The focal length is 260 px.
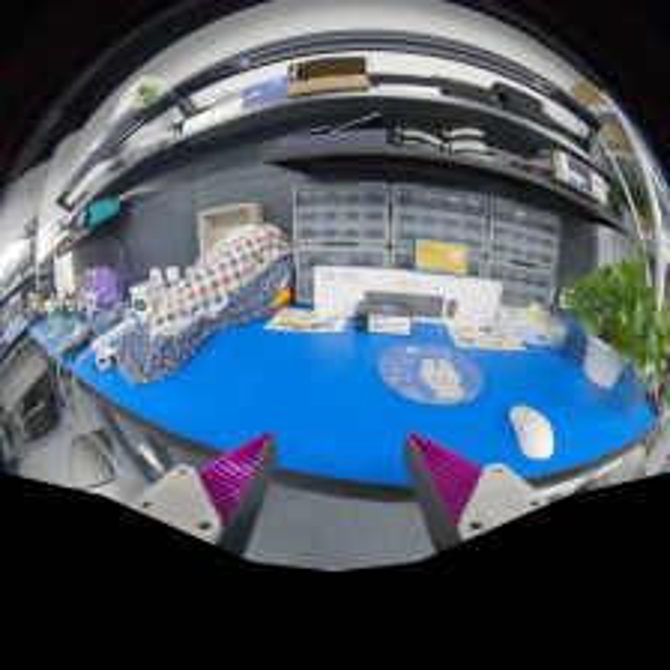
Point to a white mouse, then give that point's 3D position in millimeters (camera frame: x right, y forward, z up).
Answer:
[533,432], at (287, 274, -142)

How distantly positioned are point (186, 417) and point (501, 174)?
2.804ft

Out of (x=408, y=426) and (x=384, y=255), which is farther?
(x=384, y=255)

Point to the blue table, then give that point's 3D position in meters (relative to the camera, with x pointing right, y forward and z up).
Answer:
[285, 396], at (-0.083, 0.424, -0.104)

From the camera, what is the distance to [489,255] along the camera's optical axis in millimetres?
639

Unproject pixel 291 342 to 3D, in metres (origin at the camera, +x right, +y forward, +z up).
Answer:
(-0.102, 0.604, -0.019)

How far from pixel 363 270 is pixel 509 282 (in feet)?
1.504

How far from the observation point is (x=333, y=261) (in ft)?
2.467

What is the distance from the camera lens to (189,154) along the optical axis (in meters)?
0.828

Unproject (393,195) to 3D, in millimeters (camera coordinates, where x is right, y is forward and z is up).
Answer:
(157, 631, 377)

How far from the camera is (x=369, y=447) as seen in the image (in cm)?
32.3

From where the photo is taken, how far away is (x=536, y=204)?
25.12 inches

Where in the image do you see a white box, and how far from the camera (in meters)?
[411,294], 0.676 meters

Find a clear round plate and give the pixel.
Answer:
(429, 372)

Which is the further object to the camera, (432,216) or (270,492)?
(270,492)

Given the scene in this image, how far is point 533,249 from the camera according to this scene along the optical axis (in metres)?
0.593

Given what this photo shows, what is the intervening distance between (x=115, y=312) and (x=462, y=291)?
4.048 ft

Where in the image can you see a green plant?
(626, 312)

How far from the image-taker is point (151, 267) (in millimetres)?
1110

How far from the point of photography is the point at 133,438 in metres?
1.108

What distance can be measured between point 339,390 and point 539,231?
750mm

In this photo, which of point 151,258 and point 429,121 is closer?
point 429,121
